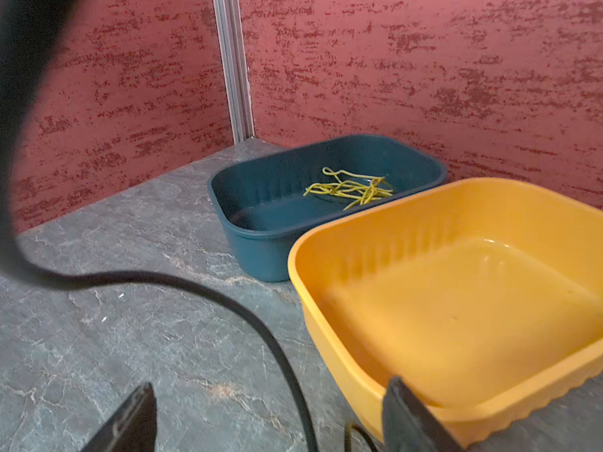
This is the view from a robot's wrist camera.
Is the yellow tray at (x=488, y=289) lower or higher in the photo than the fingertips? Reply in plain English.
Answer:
The yellow tray at (x=488, y=289) is higher in the photo.
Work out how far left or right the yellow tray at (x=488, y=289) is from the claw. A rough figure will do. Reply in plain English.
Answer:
Probably 20 centimetres to the right.
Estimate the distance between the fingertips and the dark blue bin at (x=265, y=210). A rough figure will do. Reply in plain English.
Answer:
About 35 centimetres.
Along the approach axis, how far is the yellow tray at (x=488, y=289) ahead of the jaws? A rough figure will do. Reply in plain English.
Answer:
About 17 centimetres, forward only.
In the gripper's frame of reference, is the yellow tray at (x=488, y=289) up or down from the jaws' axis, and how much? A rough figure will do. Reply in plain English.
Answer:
The gripper should go 10 centimetres down.
